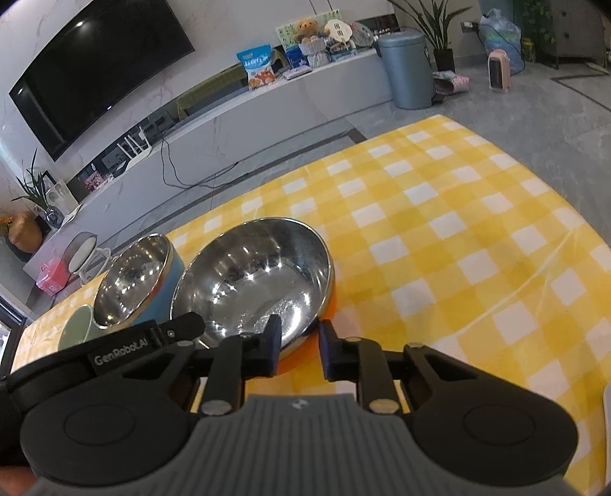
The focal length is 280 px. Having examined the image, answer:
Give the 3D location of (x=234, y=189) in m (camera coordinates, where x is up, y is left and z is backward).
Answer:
(0.312, 0.307, -1.261)

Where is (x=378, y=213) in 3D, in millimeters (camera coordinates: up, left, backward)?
(44, -77, -278)

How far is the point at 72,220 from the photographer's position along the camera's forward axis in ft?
4.542

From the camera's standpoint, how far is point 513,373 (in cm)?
13.9

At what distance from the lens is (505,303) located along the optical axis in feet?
0.560

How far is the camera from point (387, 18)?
1.163 metres

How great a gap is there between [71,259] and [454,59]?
261.5 centimetres

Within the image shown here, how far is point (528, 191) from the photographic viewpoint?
0.719ft

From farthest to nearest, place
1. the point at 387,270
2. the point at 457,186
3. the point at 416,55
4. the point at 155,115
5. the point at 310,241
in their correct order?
the point at 155,115 → the point at 416,55 → the point at 457,186 → the point at 387,270 → the point at 310,241

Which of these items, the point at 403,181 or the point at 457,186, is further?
the point at 403,181

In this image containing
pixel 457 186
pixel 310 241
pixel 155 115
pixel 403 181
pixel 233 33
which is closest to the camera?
pixel 310 241

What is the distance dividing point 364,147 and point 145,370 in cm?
37.7

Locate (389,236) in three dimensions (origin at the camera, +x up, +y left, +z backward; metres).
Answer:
(0.019, -0.081, -0.254)

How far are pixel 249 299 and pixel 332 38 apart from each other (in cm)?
153.6

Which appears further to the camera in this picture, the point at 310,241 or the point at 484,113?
the point at 484,113

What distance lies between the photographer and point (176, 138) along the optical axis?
4.166ft

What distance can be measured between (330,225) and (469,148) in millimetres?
205

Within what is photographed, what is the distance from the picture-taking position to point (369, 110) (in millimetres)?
1319

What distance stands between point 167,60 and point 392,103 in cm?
119.4

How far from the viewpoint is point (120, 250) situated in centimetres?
137.3

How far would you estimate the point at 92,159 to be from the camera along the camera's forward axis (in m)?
1.411

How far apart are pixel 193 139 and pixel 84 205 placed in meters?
0.861
